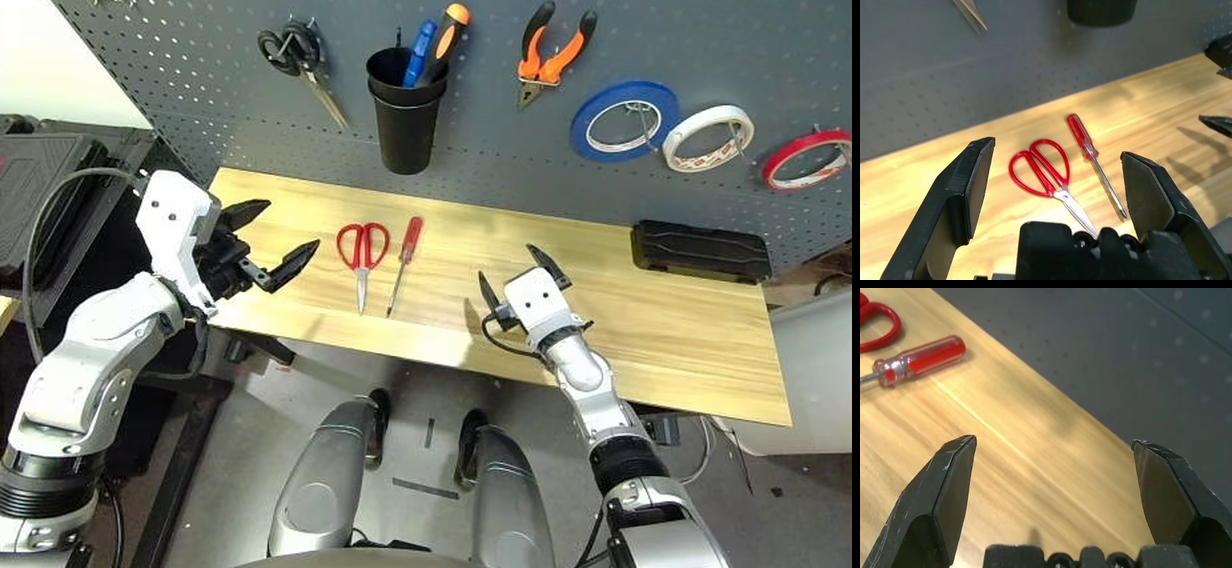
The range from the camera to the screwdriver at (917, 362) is 24.1cm.
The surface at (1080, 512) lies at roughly 22.5cm from the camera.
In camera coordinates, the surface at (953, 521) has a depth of 9.2cm.
